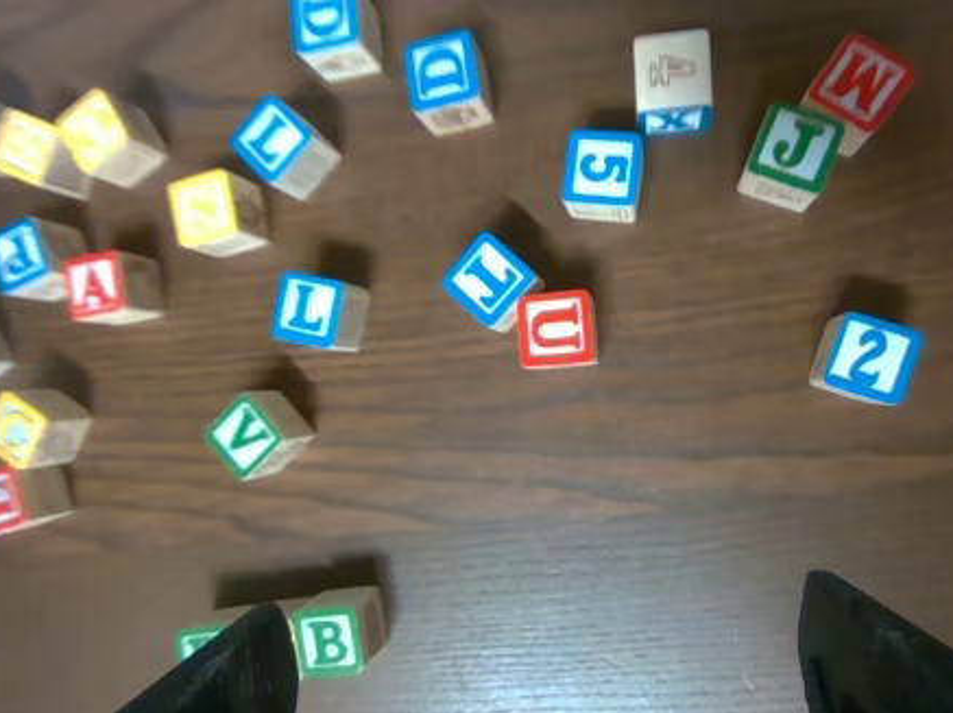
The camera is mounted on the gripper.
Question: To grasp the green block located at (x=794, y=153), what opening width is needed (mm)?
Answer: Approximately 30 millimetres.

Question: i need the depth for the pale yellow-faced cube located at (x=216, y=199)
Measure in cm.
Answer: Approximately 32.0 centimetres.

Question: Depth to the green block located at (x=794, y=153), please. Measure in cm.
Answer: Approximately 27.4 centimetres.

